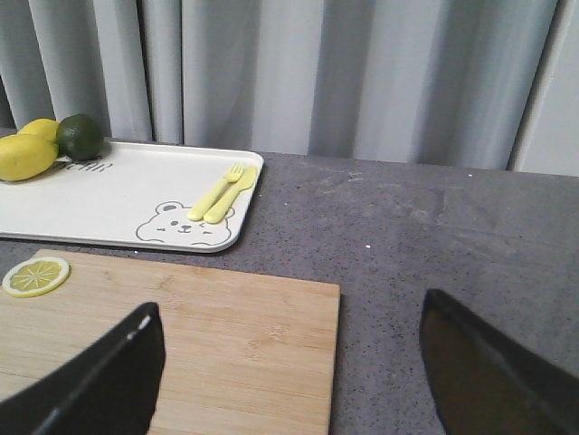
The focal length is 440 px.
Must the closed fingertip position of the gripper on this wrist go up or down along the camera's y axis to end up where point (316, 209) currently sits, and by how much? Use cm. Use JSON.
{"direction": "up", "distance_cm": 2.8}

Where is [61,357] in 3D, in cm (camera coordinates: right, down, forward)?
(-18.4, 12.2, 36.7)

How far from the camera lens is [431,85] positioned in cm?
68.7

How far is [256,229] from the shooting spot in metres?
0.56

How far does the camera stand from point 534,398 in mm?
68

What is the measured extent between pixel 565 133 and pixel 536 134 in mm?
42

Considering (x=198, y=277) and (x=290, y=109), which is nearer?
(x=198, y=277)

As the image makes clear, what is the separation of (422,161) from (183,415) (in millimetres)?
572

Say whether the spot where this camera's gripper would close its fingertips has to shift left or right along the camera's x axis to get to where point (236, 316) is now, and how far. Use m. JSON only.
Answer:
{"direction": "left", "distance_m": 0.049}

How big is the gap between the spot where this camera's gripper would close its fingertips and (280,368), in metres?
0.26

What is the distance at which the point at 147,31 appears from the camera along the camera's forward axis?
2.296ft

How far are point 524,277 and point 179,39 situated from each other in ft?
1.91

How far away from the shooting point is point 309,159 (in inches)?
29.17

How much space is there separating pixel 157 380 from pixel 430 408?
0.31 metres

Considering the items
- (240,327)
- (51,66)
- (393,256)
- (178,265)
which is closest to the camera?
(240,327)

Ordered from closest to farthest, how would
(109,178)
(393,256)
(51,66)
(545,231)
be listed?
(393,256)
(545,231)
(109,178)
(51,66)

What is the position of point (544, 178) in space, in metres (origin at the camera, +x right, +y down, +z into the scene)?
(0.401, -0.044, 0.701)

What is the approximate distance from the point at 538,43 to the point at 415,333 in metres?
0.47

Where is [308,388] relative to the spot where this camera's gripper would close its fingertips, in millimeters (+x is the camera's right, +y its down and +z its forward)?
(14, 108, 230)

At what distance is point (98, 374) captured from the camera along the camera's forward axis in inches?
3.20

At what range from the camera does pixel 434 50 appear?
658 millimetres

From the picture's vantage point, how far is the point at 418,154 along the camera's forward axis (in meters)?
0.75

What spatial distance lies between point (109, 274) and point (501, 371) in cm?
43.6

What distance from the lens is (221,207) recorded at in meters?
0.59

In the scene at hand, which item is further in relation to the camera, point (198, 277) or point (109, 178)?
point (109, 178)

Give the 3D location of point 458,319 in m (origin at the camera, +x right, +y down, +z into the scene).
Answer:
(0.037, 0.024, 0.097)

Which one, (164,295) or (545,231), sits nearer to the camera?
(164,295)
